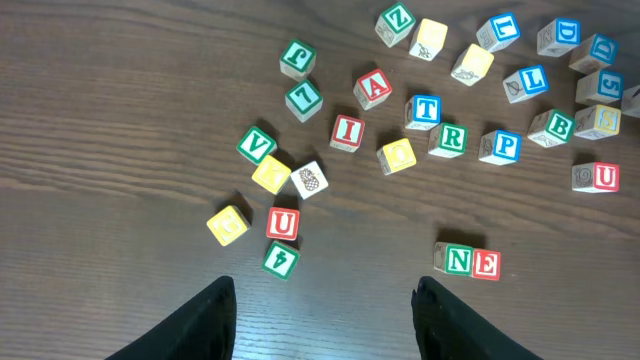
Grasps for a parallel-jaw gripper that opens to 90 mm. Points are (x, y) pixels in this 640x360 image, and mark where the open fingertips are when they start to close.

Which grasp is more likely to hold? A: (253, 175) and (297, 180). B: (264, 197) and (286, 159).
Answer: B

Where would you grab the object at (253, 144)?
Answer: [[246, 179], [326, 162]]

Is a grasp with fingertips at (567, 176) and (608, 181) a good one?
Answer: Yes

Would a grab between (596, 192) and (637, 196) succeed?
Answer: No

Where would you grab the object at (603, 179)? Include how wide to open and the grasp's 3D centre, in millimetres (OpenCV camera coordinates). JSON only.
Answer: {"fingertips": [[584, 203], [591, 155]], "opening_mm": 59, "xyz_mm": [317, -2, 383]}

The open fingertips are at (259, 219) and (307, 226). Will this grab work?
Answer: Yes

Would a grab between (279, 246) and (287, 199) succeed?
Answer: No

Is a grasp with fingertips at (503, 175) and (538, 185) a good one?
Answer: No

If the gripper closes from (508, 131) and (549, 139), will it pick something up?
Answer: No

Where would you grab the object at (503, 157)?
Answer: [[485, 125], [500, 173]]

